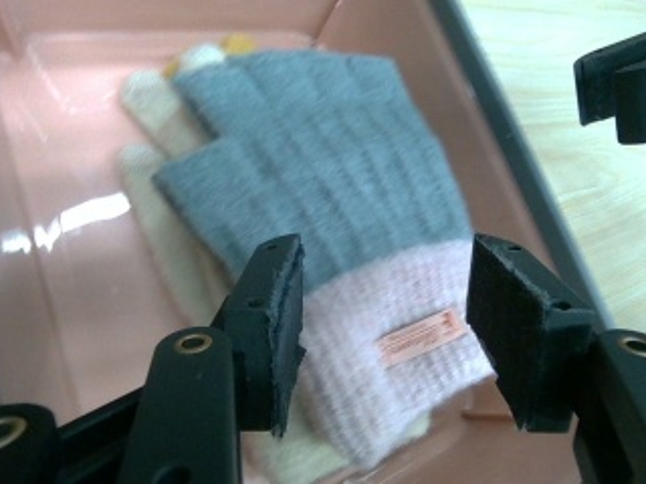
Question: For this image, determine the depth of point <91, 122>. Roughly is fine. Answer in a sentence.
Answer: Measured from the camera, point <91, 122> is 8 inches away.

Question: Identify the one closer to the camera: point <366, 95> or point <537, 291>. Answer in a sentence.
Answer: Depth-wise, of point <366, 95> and point <537, 291>, the nearer is point <537, 291>.

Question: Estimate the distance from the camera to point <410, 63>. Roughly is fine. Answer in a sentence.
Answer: Along the camera's viewing axis, point <410, 63> is 9 inches out.

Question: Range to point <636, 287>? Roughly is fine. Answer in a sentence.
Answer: The distance between the camera and point <636, 287> comes out to 13 inches.

